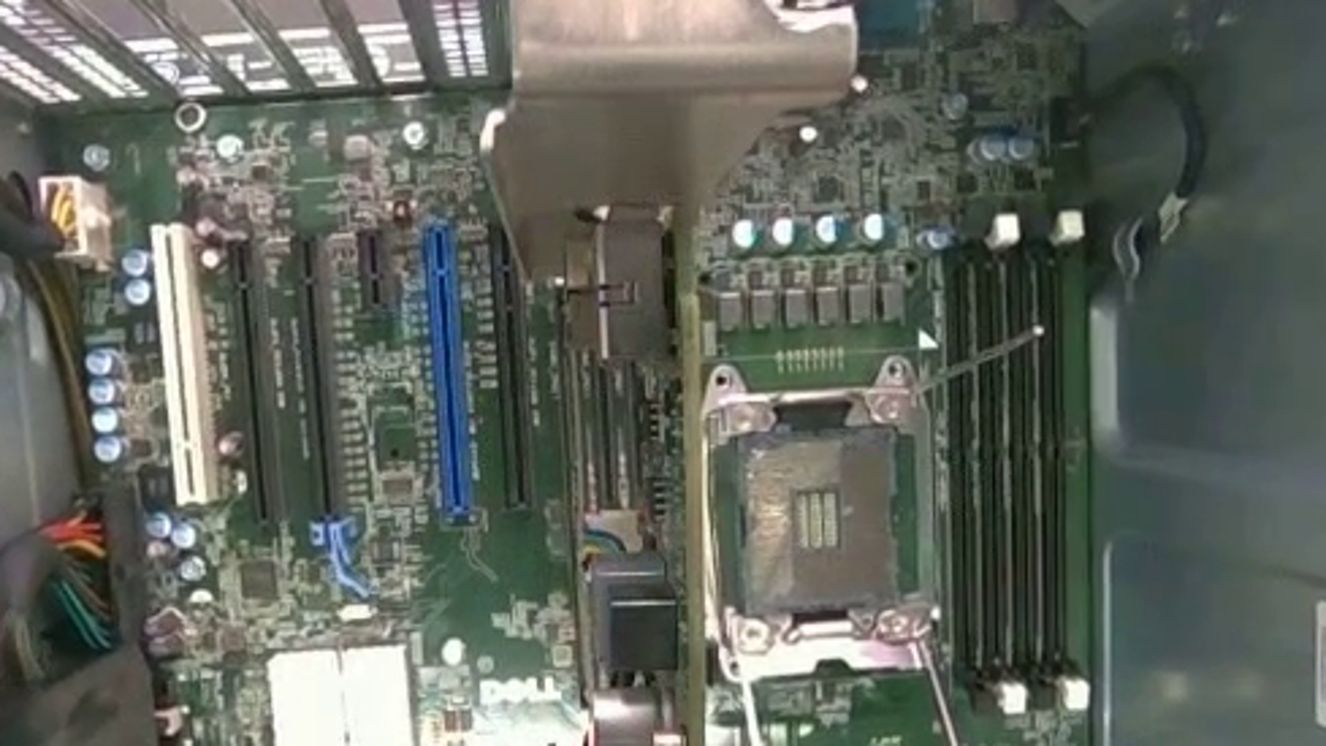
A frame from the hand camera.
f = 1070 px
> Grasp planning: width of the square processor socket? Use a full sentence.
The width of the square processor socket is 0.048 m.
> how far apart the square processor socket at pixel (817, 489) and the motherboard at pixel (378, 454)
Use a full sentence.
The estimated distance from the motherboard at pixel (378, 454) to the square processor socket at pixel (817, 489) is 0.142 m.
